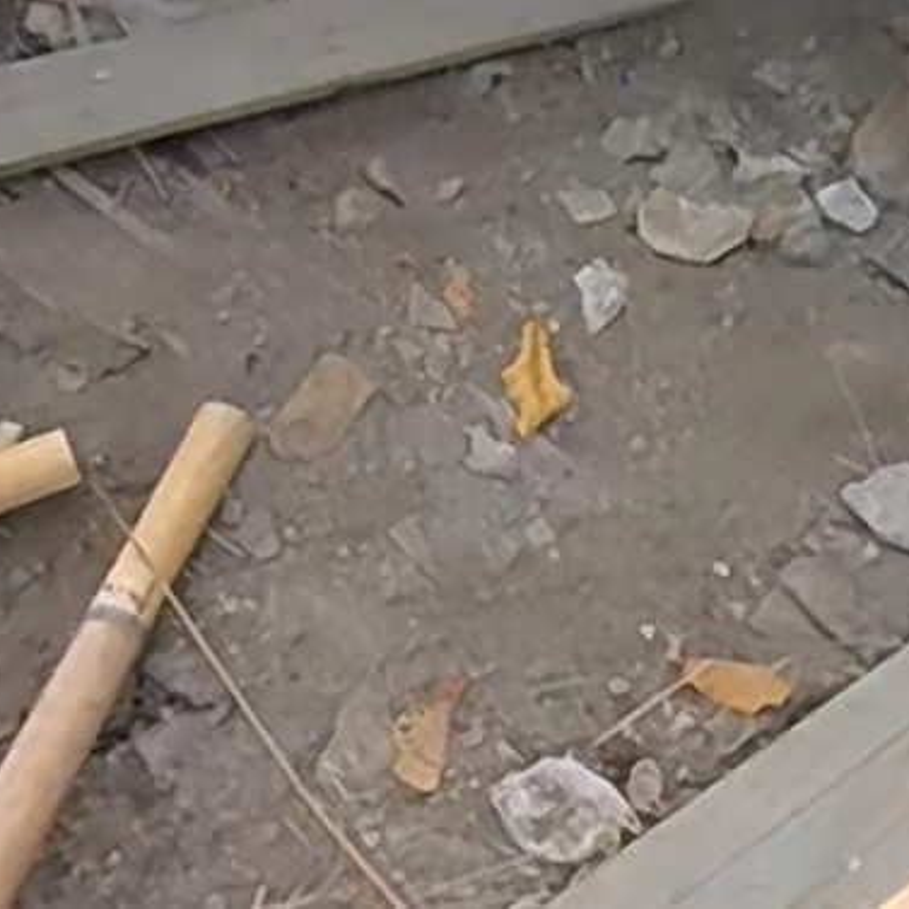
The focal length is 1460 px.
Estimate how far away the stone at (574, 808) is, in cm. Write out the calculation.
Edges: (540, 759), (608, 854)
Actual span ~ 6.6 cm
Span in pixels = sqrt((608 - 540)**2 + (854 - 759)**2) = 117 px
Distance = focal length * actual span / span in pixels = 1460 * 6.6 / 117 = 82.4 cm
